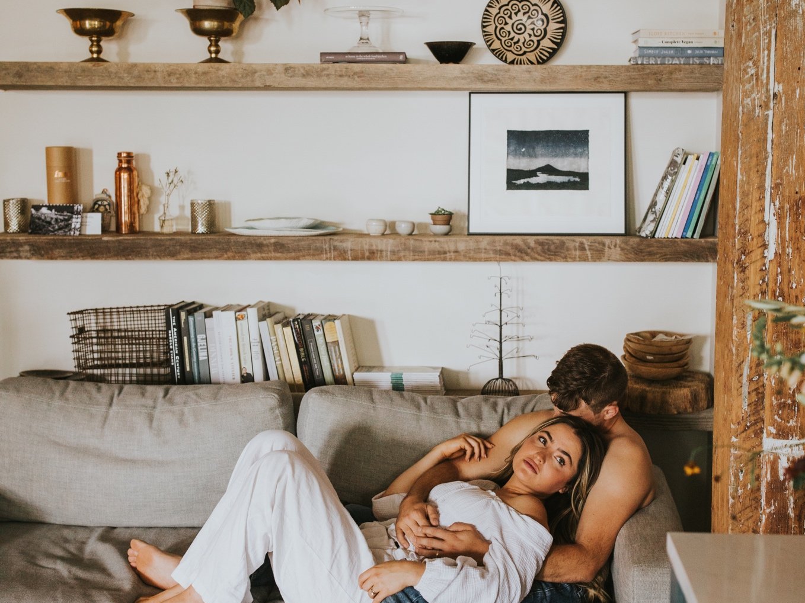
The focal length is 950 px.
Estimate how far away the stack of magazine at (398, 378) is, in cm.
304.7
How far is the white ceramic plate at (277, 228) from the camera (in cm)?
305.3
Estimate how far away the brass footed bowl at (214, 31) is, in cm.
301.0
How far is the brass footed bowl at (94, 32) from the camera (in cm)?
304.1
